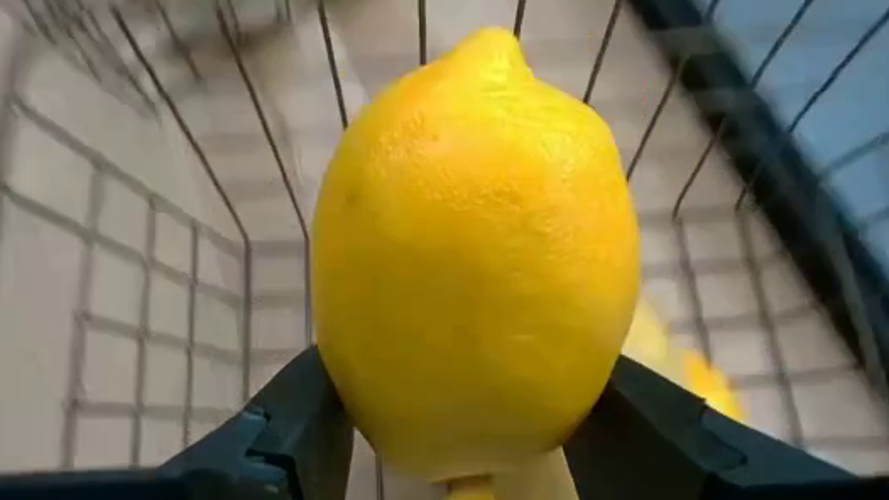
From where the picture was taken, the yellow lemon at 477,249 is about 68 mm away.
Width-wise, the yellow lemon at 477,249 comes in at 49 mm.
